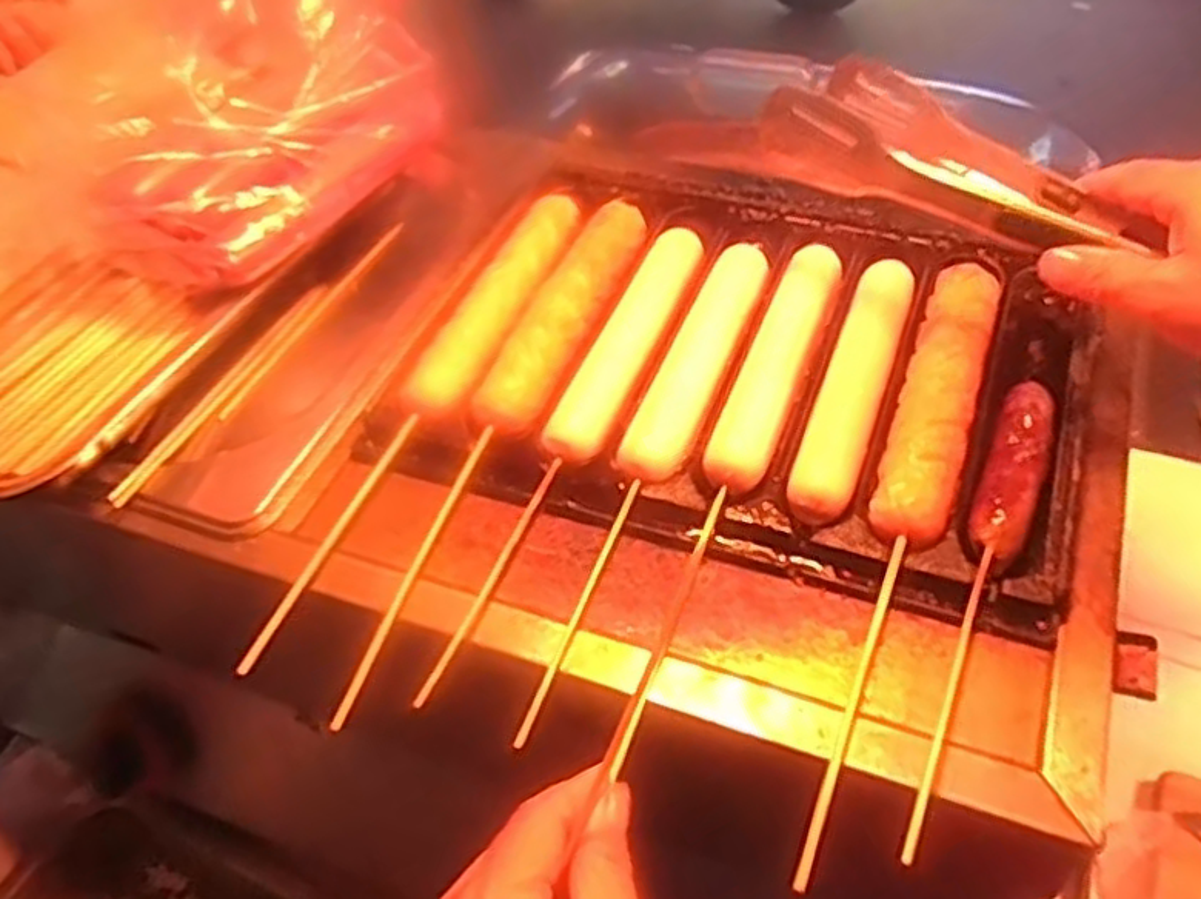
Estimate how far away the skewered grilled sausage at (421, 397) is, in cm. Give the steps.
Edge pixels: (564, 193), (242, 676)
Actual size ≈ 27.8 cm
Size in the image = √((564 − 242)² + (676 − 193)²) = 580 px
Focal length ≈ 960 px
Distance = focal length × actual size / size in the image = 960 × 27.8 / 580 = 46.0 cm
